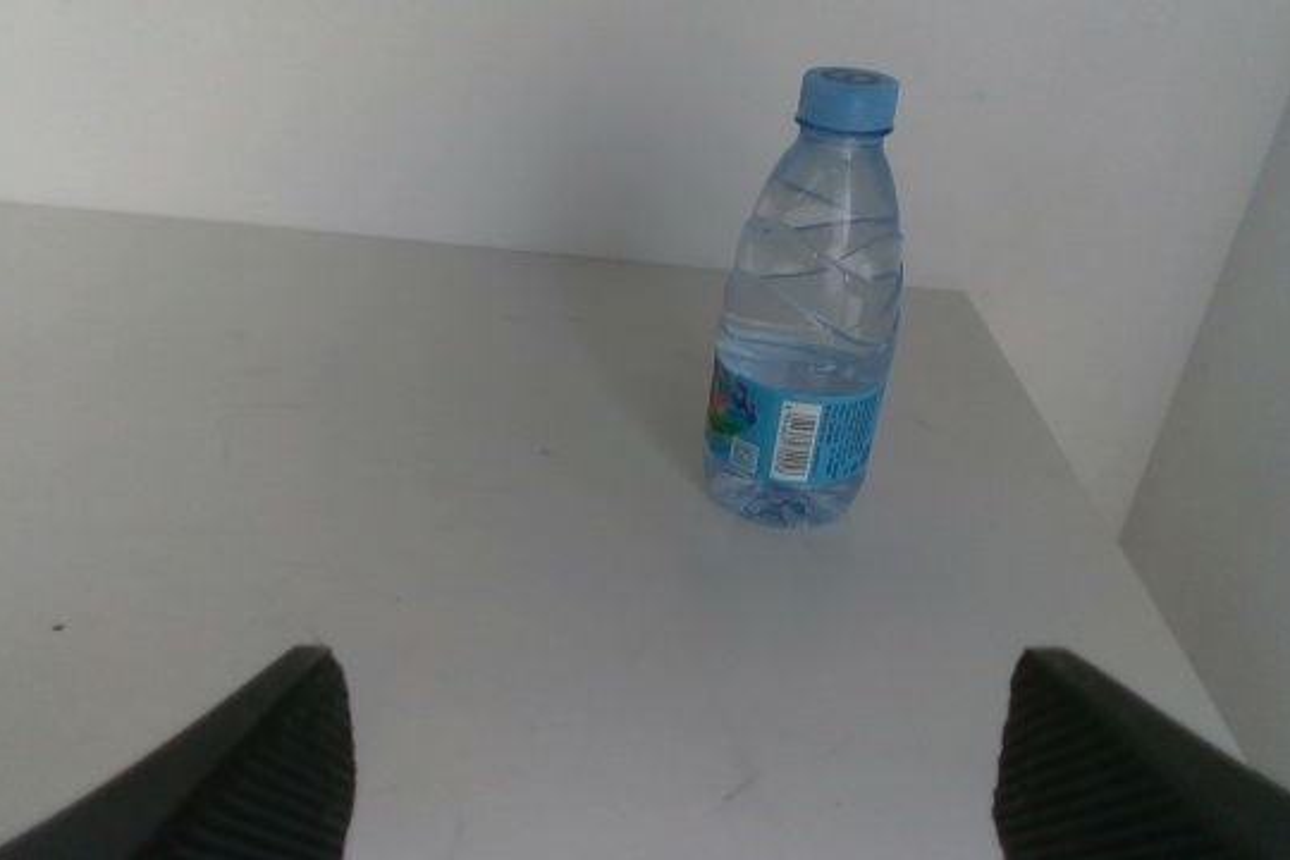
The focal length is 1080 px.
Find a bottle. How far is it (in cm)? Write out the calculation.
Pixel: (813, 283)
Edges: (769, 521), (859, 69)
Span in the image = sqrt((859 - 769)**2 + (521 - 69)**2) = 461 px
Actual span ~ 16.6 cm
Depth = focal length * actual span / span in the image = 1080 * 16.6 / 461 = 38.9 cm
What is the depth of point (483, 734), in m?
0.321
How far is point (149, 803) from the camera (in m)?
0.081
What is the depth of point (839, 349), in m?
0.383
